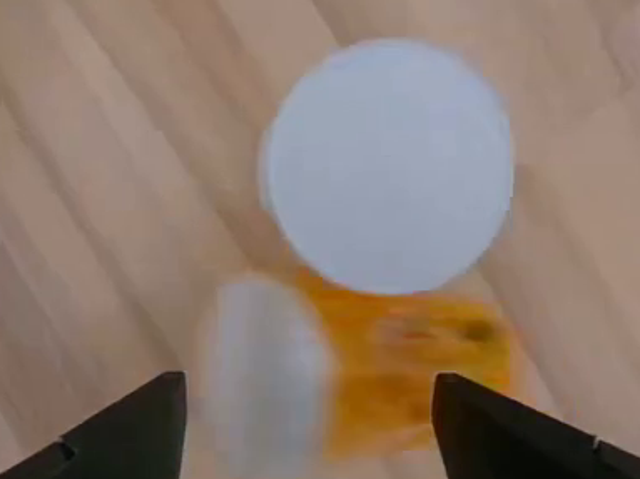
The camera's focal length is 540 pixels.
* **claw tip to the white cap near column 386, row 144 distance:** 2 inches
